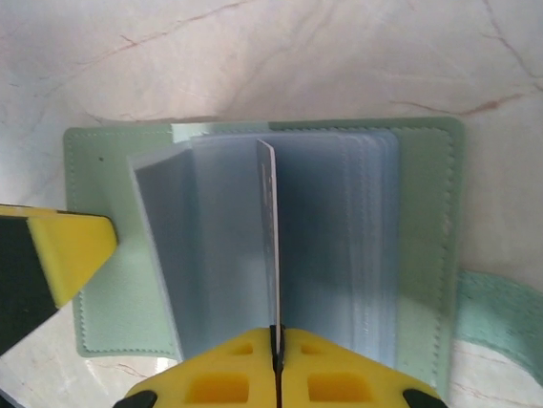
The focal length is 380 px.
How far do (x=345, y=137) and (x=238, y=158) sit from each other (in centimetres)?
3.5

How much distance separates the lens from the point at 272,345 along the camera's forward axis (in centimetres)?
7.9

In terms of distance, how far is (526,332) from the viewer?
0.098 m

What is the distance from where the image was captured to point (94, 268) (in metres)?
0.151

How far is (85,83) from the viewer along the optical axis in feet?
0.544

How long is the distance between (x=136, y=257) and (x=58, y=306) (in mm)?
40

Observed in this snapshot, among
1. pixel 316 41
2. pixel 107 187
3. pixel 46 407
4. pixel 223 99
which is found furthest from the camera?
pixel 46 407

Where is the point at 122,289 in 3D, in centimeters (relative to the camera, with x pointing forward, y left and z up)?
(17.4, 7.0, -4.0)

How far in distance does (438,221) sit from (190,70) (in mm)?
97

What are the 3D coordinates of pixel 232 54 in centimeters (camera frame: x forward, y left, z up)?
(12.5, 1.3, 4.9)

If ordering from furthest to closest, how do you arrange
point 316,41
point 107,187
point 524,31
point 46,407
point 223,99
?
point 46,407 > point 107,187 > point 223,99 > point 316,41 > point 524,31

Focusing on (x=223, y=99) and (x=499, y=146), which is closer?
(x=499, y=146)

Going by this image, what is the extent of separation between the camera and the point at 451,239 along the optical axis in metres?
0.103

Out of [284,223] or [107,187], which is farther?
[107,187]

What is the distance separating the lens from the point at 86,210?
0.178 m

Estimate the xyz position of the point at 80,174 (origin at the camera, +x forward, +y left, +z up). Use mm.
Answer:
(175, 89, 14)

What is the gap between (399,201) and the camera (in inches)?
4.22

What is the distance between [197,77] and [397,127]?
0.073m

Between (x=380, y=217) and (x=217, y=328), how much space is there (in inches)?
2.78

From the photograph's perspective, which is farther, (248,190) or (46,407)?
(46,407)

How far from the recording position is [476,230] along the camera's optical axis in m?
0.099

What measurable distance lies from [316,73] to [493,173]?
0.056 meters

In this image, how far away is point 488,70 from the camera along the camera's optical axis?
3.55 inches
